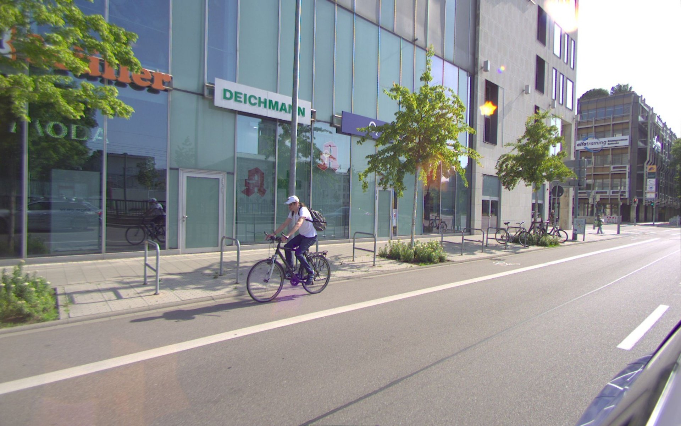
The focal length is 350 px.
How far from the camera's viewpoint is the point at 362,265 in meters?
9.41

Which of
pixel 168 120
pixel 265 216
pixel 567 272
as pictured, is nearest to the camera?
pixel 567 272

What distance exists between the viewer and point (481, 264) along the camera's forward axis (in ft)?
34.6

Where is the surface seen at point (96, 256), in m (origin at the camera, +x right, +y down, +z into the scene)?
(-6.04, 1.15, 8.88)

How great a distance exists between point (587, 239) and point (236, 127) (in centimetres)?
2028

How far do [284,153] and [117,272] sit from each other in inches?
393

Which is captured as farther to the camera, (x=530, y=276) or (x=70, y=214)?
(x=70, y=214)

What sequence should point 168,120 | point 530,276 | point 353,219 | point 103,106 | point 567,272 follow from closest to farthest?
point 103,106, point 530,276, point 567,272, point 168,120, point 353,219

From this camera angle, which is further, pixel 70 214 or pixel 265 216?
pixel 265 216

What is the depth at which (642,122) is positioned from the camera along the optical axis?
57.3 meters

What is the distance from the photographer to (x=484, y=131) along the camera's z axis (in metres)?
21.1

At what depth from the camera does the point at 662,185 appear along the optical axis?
212 feet

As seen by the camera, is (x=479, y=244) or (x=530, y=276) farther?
(x=479, y=244)

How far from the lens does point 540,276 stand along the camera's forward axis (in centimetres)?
843

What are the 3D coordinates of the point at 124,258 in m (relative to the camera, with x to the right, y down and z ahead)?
(-5.47, 1.24, 9.12)

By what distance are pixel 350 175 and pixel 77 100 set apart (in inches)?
383

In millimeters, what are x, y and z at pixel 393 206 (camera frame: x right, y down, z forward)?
(2617, -106, 16132)

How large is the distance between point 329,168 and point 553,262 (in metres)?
10.2

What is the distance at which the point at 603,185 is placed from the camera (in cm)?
6110

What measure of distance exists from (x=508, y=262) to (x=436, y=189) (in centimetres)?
1170

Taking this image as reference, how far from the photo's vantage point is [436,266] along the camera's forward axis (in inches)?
396

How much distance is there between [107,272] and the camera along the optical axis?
747 centimetres

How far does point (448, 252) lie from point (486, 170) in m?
10.4
